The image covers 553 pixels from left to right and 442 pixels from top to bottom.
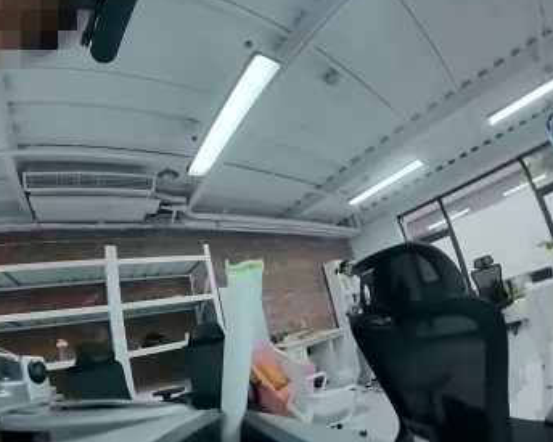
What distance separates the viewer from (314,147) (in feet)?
7.48

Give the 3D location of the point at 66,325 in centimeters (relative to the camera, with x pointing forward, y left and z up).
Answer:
(128.2, 155.7, -69.1)

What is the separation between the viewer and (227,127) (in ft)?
4.64

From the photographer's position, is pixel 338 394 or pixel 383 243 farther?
pixel 383 243

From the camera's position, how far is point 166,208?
200.8 cm

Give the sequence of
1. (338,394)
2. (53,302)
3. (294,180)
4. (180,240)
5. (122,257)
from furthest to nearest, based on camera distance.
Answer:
(294,180) → (180,240) → (122,257) → (53,302) → (338,394)

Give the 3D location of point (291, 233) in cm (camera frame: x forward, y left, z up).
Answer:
(322.3, -20.1, -16.3)

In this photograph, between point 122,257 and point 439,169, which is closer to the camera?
point 122,257

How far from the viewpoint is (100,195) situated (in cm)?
157.6

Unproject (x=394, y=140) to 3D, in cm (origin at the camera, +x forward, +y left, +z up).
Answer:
(235.0, -113.4, 80.6)

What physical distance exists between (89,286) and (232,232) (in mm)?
1574

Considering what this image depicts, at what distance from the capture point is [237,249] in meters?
2.62

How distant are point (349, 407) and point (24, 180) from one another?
7.763 feet

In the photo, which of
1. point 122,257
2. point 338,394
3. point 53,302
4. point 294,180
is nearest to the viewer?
point 338,394

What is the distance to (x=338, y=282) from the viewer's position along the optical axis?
10.166 feet

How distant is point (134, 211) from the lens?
1865 millimetres

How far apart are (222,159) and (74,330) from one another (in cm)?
178.9

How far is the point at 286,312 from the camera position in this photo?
101.64 inches

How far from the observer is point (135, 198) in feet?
5.75

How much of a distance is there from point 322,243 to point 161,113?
2721 millimetres

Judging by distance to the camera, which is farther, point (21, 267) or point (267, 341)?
point (267, 341)

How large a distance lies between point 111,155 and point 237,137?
0.92m

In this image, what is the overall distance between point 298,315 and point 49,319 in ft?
7.90
